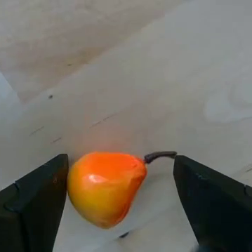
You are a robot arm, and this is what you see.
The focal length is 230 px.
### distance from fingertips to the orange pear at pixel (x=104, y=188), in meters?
around 0.024 meters

